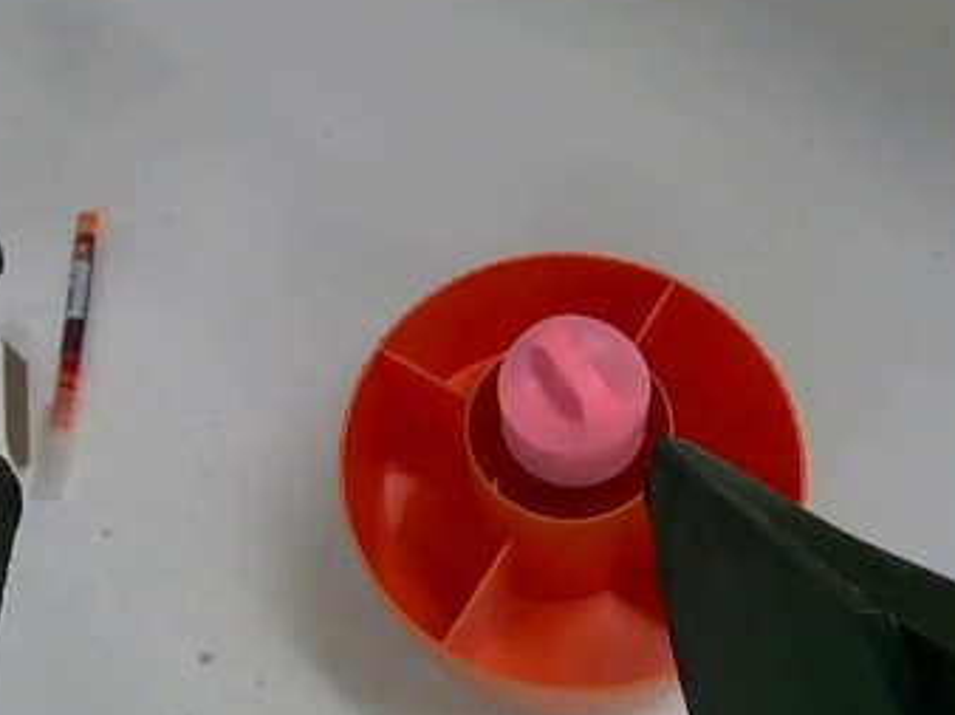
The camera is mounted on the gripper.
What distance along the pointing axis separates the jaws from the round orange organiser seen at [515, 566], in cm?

9.1 centimeters

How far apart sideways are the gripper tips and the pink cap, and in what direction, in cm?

6.1 centimeters right

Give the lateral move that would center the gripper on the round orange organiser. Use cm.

5.4 centimeters right

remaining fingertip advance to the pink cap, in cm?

10.1 centimeters

